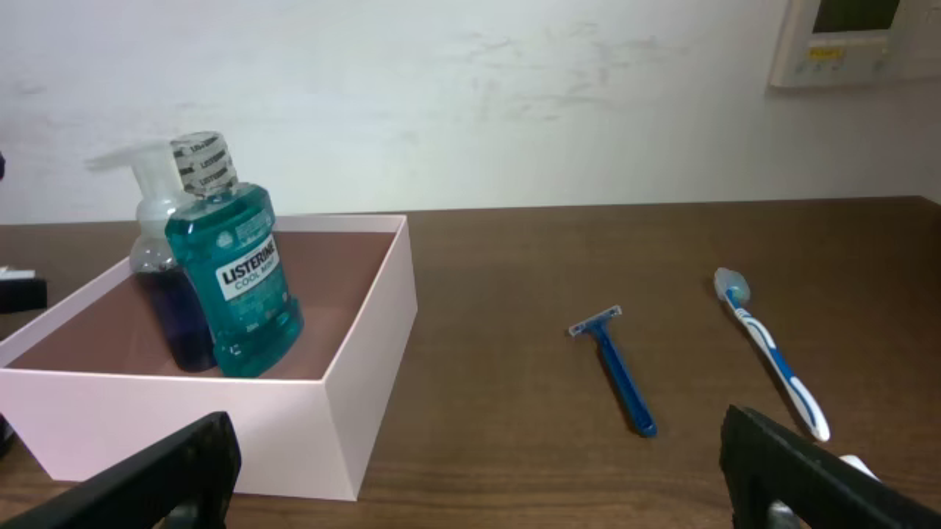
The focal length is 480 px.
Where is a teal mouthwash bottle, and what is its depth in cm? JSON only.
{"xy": [221, 235], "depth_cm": 30.2}
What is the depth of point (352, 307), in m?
0.430
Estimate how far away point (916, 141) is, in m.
0.579
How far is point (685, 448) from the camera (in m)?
0.289
